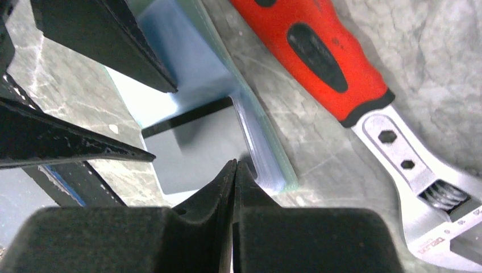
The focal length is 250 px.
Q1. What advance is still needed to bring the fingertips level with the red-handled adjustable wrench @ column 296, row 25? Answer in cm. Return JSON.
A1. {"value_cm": 3.2}

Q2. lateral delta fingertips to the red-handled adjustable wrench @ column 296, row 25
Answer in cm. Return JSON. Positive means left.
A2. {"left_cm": -3.0}

